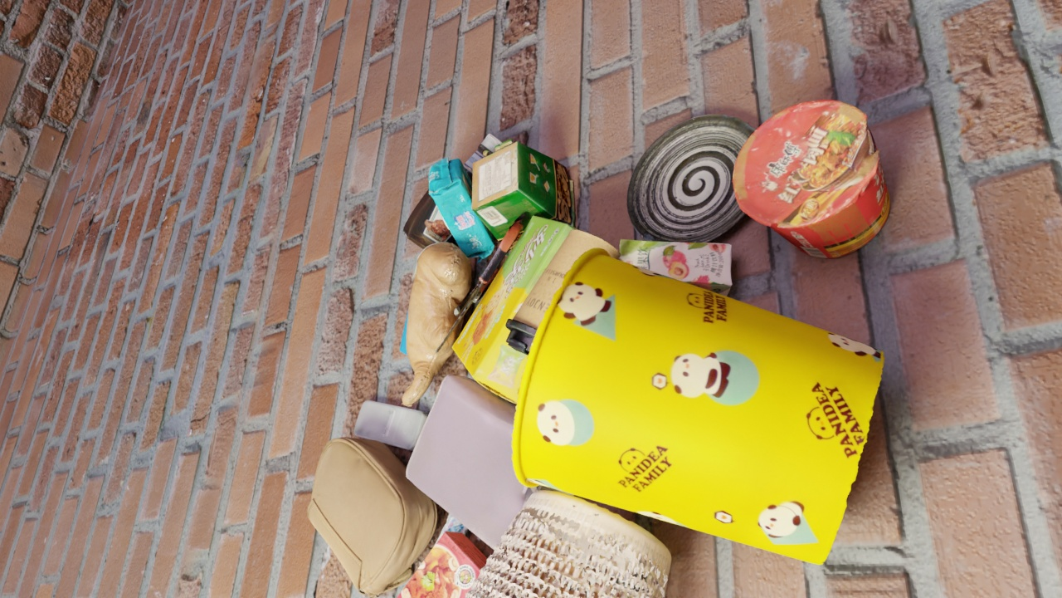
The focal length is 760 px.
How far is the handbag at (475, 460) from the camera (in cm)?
88.2
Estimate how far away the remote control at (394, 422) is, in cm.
107.6
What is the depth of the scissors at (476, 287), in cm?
97.0
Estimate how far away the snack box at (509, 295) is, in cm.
92.7
